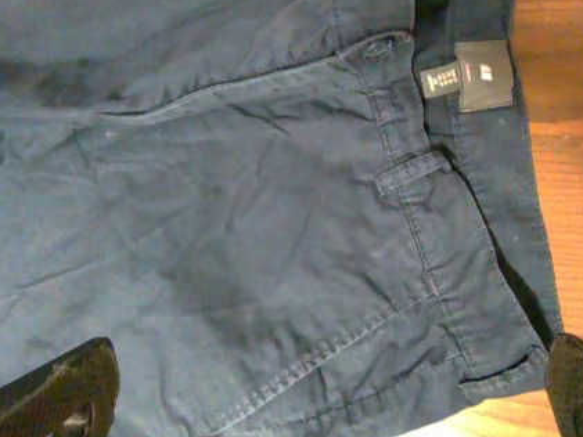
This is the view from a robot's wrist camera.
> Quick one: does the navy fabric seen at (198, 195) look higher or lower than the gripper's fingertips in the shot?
higher
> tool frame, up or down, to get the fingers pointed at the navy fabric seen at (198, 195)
down
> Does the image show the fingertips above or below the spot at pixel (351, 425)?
above
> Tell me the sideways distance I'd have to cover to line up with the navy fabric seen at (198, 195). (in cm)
left by 8.7
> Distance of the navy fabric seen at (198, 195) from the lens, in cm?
29.7
